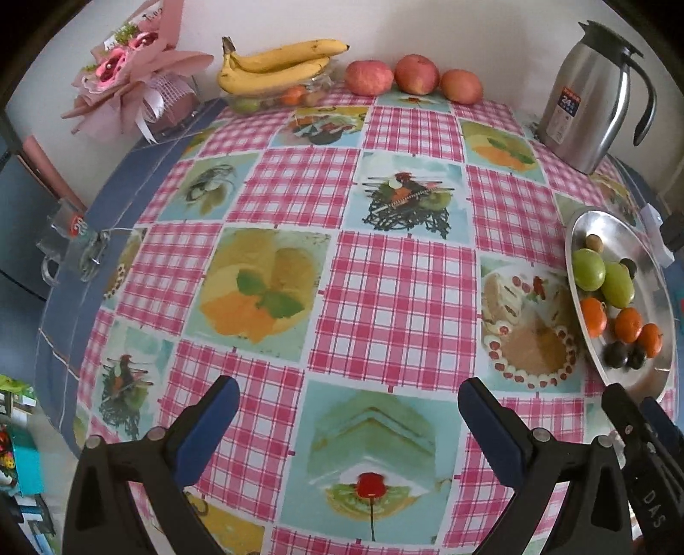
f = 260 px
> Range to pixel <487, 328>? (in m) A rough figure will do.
About 0.18 m
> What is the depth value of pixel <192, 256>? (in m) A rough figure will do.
About 0.24 m
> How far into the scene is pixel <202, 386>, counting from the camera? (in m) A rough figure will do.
About 0.18 m
